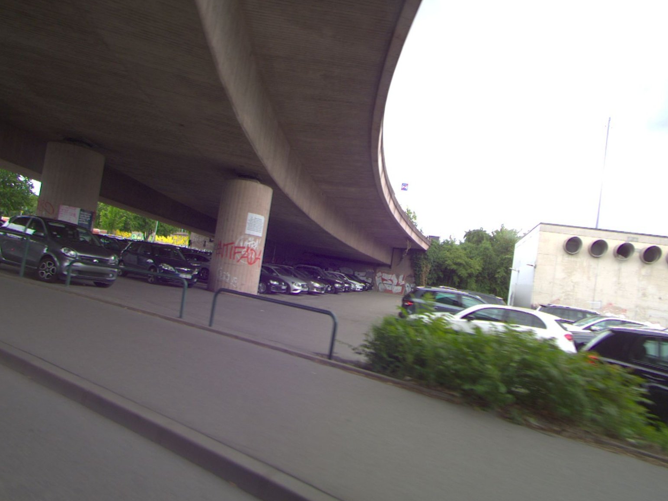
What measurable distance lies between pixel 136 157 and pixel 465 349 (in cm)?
1766

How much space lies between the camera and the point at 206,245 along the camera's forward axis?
181ft

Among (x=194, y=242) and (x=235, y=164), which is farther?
(x=194, y=242)

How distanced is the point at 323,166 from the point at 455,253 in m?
31.3

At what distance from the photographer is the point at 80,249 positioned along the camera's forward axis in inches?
434

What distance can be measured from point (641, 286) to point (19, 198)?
166 ft

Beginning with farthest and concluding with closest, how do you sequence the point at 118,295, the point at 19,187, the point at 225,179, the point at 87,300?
the point at 19,187 > the point at 225,179 > the point at 118,295 > the point at 87,300

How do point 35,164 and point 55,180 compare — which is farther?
point 35,164

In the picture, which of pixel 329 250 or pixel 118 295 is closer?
pixel 118 295

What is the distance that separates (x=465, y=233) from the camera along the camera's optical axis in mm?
54100

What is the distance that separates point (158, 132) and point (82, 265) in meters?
5.60

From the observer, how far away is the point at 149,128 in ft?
47.5

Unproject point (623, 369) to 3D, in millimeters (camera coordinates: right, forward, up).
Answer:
(3363, 4766, -1328)

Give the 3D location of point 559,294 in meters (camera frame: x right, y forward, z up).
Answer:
(14.90, 27.35, -2.80)

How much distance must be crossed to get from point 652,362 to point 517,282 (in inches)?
1191

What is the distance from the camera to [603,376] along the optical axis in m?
4.50

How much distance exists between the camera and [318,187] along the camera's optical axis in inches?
1035

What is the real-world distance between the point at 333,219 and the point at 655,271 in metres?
21.2

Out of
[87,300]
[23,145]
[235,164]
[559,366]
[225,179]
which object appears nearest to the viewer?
[559,366]

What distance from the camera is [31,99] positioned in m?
14.1

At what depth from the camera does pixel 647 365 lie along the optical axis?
18.0ft

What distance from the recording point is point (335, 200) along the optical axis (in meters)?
28.9

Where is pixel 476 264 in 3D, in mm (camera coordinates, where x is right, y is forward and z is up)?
(16594, 48874, -1545)
